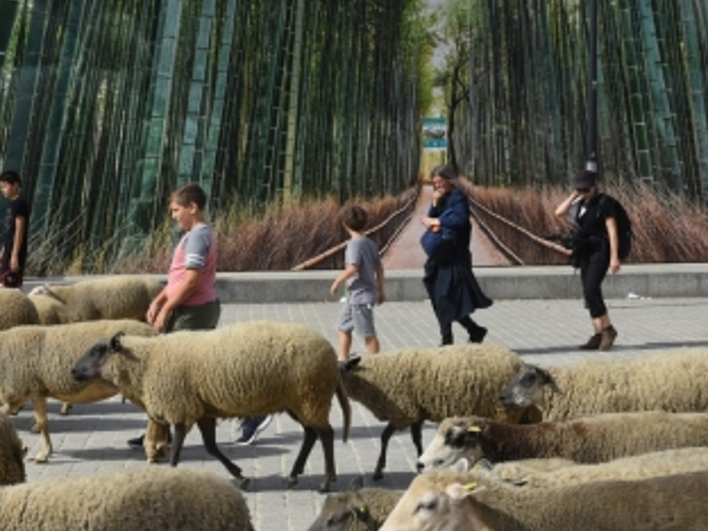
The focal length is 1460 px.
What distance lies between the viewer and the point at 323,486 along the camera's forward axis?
957cm

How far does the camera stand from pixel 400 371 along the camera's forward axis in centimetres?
955

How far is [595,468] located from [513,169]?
1883 centimetres

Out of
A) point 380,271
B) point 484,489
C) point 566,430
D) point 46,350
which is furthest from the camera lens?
point 380,271

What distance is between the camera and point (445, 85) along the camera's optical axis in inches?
978

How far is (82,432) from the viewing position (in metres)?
11.7

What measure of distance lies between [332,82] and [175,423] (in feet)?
50.6

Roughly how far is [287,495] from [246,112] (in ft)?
50.0

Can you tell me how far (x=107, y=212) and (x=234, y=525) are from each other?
17787mm

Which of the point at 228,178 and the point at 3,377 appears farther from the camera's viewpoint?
the point at 228,178

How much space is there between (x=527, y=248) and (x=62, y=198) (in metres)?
7.89

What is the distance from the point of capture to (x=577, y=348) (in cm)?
1618

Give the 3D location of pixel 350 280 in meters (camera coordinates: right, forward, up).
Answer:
(-0.03, 12.86, -0.13)

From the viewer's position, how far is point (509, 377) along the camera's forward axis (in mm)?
9334

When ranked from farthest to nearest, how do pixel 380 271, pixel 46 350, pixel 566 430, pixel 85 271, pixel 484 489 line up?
pixel 85 271 → pixel 380 271 → pixel 46 350 → pixel 566 430 → pixel 484 489

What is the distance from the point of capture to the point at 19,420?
12081 mm

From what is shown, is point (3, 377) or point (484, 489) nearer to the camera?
point (484, 489)

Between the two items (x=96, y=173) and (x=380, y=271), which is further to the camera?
(x=96, y=173)

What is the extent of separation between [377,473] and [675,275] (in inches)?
550

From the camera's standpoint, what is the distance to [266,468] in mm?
10277

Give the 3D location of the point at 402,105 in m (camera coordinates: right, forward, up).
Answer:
(0.83, 24.68, 2.72)

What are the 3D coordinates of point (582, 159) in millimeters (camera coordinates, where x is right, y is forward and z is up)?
(3930, 25156, 1822)

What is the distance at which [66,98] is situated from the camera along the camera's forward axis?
23.3 metres
